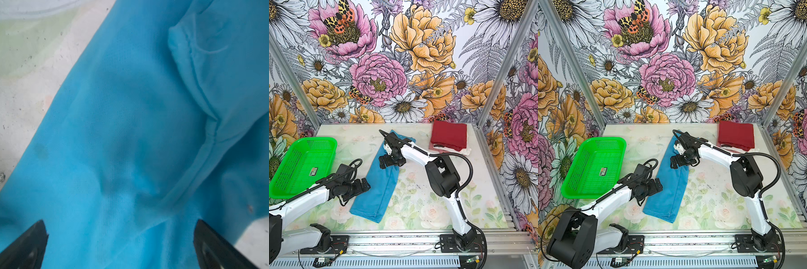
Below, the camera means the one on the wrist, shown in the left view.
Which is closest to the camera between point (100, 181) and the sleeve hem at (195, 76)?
sleeve hem at (195, 76)
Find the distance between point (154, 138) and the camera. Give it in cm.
11.9
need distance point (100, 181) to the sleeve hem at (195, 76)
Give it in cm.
10.6
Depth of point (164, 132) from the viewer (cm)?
11.7
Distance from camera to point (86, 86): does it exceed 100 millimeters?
yes
